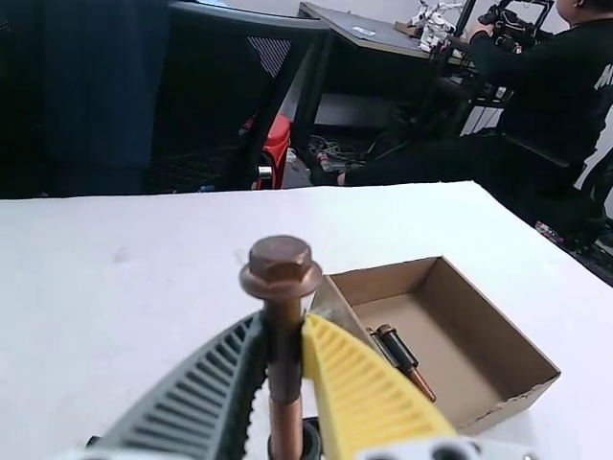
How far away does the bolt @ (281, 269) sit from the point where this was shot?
0.11m
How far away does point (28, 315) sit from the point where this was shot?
0.39m
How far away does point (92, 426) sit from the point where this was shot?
0.32m
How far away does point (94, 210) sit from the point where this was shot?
0.53m
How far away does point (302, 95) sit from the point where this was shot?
2.34m
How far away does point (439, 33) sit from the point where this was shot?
2.09m
